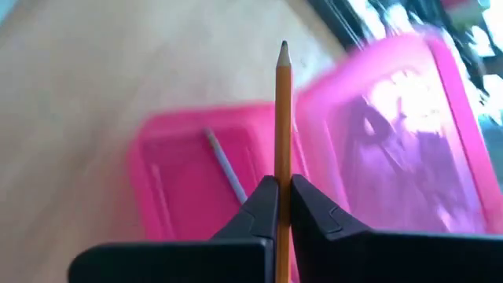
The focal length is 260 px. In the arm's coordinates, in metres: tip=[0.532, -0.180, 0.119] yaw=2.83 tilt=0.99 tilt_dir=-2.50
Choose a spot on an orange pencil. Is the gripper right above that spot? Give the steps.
Orange pencil: pixel (284, 118)
Going straight down, the gripper lands at: (173, 210)
Gap right in the image ≈ -0.013 m (measured parallel to the ground, though from here the point appears right of the landing spot)
Gap up in the image ≈ 0.022 m
Image right, in the arm's axes = (cos(yaw), sin(yaw)) = (cos(2.83), sin(2.83)) = (-0.952, 0.307)
Image up, in the arm's axes = (-sin(yaw), cos(yaw)) = (-0.307, -0.952)
Move = gap right × image right + gap up × image up = -0.013 × (-0.952, 0.307) + 0.022 × (-0.307, -0.952) = (0.006, -0.025) m
Target = tip + move = (0.532, -0.180) + (0.006, -0.025) = (0.538, -0.205) m
Length of the move = √(0.006² + (-0.025)²) = 0.026 m
Lined up (within 0.02 m)? 0.026 ≥ 0.02, so no
